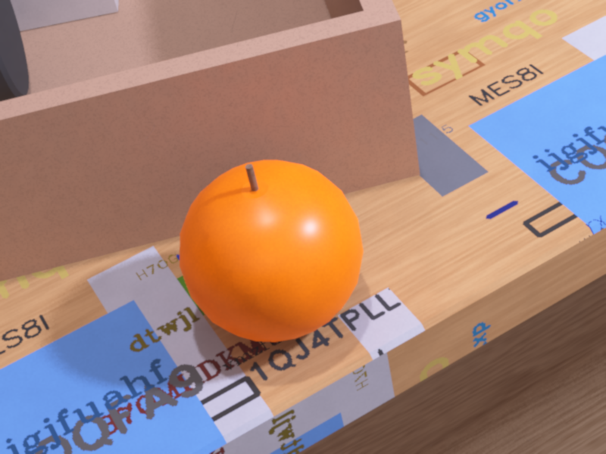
The depth of pixel (290, 260) is 36.1 cm.
As for pixel (105, 166) and pixel (5, 37), the farther away is pixel (5, 37).
Pixel (294, 281) and pixel (311, 20) are 20.8 cm apart.
